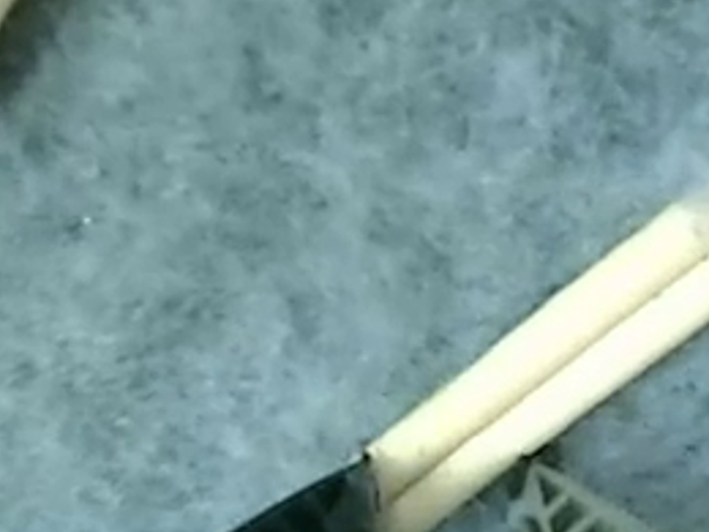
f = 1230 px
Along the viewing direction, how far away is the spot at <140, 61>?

~105 millimetres

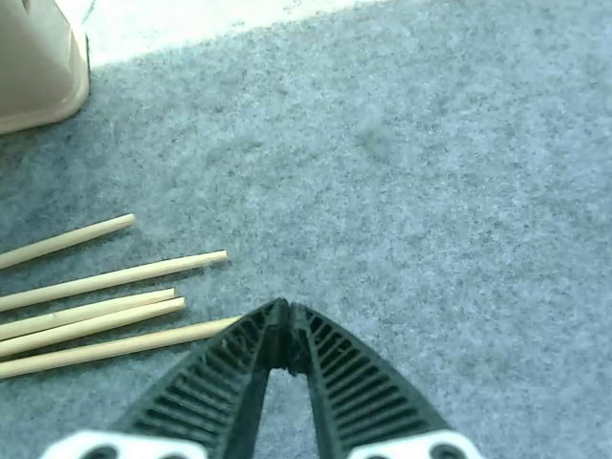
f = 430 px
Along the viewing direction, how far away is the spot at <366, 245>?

~178 millimetres

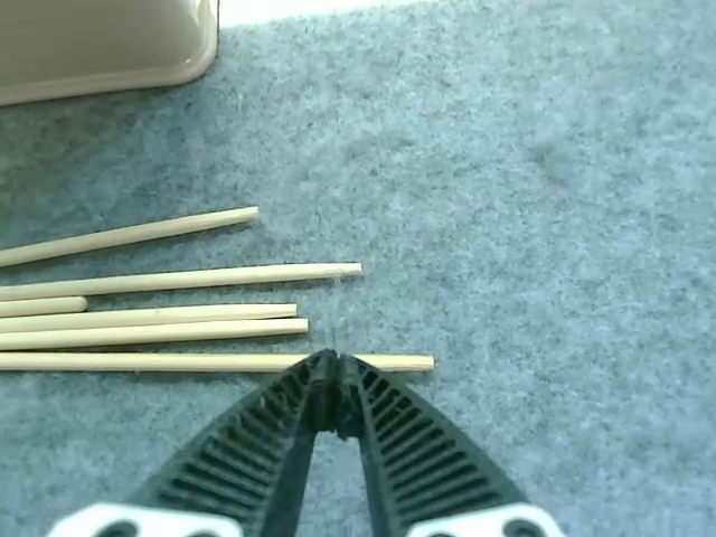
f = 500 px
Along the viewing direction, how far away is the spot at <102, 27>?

~187 millimetres

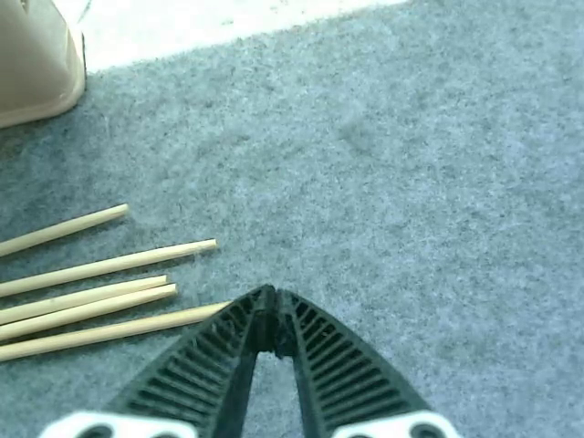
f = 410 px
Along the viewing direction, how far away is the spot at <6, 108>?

~204 millimetres

